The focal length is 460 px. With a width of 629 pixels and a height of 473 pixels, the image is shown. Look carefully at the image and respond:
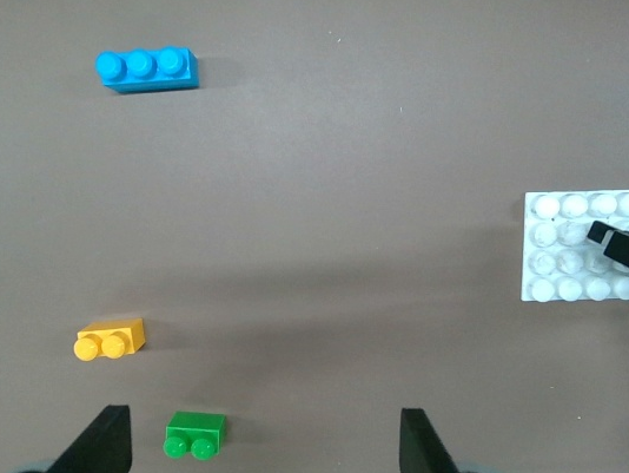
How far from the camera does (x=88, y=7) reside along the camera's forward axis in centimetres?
49.5

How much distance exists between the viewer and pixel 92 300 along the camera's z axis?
1.754 feet

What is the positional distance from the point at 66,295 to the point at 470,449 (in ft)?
1.745

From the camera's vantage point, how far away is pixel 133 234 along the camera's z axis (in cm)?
52.7

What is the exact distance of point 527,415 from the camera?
56.8 centimetres

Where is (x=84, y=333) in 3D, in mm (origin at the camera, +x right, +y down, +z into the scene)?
(-259, 108, 499)

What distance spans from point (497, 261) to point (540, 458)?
0.260 metres

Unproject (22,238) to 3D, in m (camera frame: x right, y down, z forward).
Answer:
(-0.345, 0.003, 0.523)

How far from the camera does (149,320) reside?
0.540 meters

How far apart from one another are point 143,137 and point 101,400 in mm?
326

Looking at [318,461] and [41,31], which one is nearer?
[41,31]

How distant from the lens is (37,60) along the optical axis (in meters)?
0.500

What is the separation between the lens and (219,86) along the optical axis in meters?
0.510

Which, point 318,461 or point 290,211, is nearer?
point 290,211

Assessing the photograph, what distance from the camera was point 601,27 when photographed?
1.686 ft

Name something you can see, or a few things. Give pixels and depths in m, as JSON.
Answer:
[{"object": "green brick", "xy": [196, 434], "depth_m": 0.517}]

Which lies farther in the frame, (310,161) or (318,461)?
(318,461)

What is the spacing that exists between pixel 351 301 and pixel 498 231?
19.0cm
